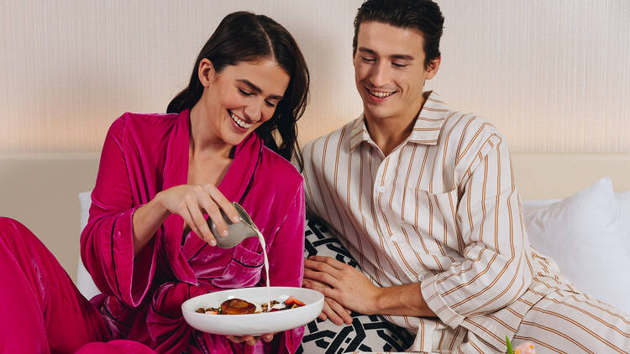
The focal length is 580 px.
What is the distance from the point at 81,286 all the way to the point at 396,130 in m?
1.11

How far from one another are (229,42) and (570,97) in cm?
148

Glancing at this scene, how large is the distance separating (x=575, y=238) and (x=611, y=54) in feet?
2.88

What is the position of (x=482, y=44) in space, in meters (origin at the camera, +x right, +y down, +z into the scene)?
(0.66, -0.52, 2.25)

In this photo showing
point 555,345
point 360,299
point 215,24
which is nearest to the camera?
point 555,345

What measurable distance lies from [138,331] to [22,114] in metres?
1.16

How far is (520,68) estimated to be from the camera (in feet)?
7.47

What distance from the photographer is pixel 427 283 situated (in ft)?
5.08

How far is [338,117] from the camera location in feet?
7.36

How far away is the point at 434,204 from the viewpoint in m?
1.60

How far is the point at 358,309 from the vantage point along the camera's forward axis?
1.60m

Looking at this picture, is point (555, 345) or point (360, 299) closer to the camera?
point (555, 345)

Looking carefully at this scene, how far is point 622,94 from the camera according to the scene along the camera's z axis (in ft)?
7.59

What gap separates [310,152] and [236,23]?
49cm

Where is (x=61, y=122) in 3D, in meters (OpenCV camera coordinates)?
(-0.96, -0.21, 2.18)

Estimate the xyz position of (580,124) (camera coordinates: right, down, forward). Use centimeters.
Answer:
(107, -21, 232)

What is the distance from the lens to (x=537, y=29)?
88.8 inches

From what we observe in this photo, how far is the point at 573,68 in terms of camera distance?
2289 mm

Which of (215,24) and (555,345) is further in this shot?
(215,24)

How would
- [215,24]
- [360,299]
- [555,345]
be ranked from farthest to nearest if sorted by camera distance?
[215,24]
[360,299]
[555,345]

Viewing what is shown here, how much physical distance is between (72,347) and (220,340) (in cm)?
34

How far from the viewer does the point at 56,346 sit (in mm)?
1274
